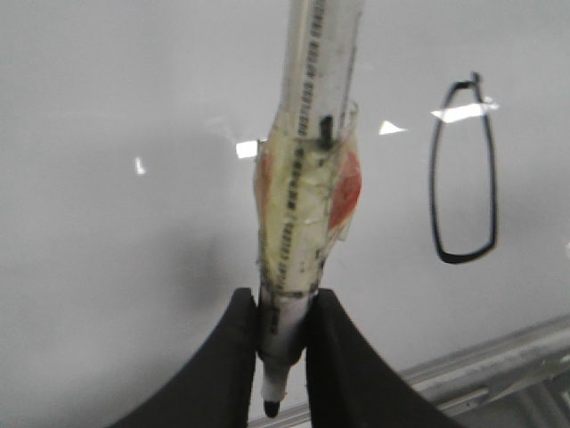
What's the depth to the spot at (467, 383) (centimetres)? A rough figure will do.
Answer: 23 centimetres.
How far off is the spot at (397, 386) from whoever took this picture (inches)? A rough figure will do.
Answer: 3 inches.
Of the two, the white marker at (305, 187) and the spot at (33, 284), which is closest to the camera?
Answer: The white marker at (305, 187).
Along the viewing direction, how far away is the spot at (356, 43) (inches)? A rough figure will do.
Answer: 7 inches.
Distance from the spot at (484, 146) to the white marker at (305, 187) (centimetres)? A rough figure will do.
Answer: 16 centimetres.
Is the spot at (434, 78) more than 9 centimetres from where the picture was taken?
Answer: Yes.
